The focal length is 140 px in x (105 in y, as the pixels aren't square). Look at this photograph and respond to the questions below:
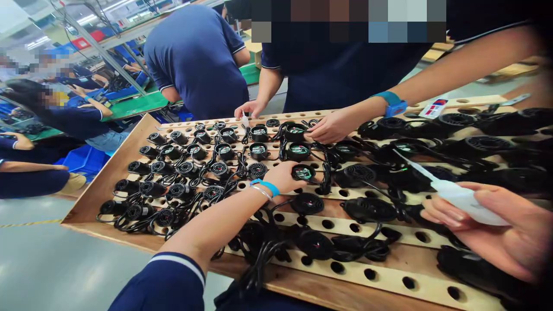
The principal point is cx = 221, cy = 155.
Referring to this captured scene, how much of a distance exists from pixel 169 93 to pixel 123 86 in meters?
0.983

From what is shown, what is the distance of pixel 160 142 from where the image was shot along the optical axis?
640mm

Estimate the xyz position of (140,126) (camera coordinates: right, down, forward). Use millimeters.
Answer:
(-384, -180, 644)

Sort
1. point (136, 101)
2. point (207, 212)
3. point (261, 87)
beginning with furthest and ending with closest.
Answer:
point (136, 101) > point (261, 87) > point (207, 212)

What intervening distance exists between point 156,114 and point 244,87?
1.628 m

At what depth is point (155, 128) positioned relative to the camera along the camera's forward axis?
74.9 cm

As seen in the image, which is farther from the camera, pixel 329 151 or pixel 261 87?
pixel 261 87

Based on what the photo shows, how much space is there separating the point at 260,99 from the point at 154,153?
1.799ft

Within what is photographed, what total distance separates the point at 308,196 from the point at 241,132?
379 millimetres

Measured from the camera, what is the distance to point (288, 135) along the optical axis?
48.7 centimetres

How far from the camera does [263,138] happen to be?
0.509m

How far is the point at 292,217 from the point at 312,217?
0.048 metres

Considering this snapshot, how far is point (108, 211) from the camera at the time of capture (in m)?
0.452

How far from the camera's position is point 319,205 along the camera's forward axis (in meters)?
0.300

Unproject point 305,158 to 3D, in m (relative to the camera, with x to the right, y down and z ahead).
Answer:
(0.263, 0.014, 0.425)

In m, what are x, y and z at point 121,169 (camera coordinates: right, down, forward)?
(-0.411, 0.078, 0.558)

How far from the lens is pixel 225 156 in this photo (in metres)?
0.510

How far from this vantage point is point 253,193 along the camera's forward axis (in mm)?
283

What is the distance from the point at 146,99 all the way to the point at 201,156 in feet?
4.508

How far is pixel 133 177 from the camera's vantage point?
0.597 metres

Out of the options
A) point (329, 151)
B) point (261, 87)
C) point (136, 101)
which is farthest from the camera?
point (136, 101)
